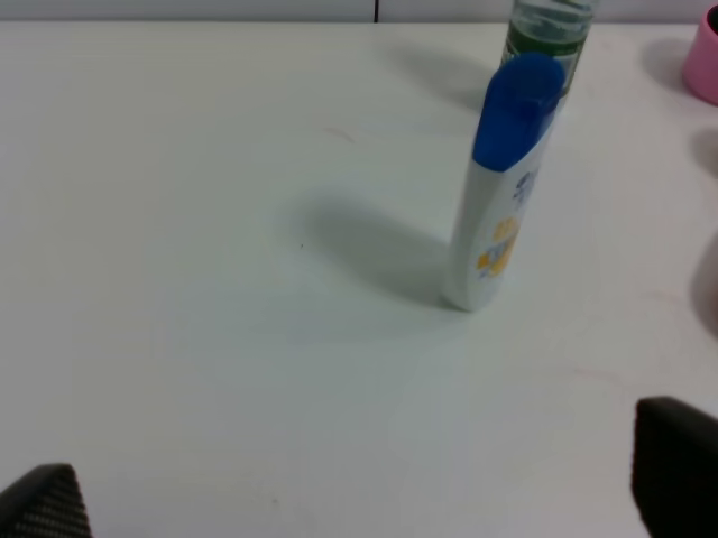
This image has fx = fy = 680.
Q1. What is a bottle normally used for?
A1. It is used to hold and pour out liquids.

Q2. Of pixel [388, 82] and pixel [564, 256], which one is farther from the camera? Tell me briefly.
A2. Of pixel [564, 256] and pixel [388, 82], the more distant from the viewpoint is pixel [388, 82].

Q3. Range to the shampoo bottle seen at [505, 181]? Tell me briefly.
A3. Measured from the camera, the shampoo bottle seen at [505, 181] is 13.7 inches away.

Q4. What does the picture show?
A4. A white bottle with a blue cap stands on a white table, with a clear and green bottle behind it, a pink object at the right edge, and dark gripper fingers in the lower corners.

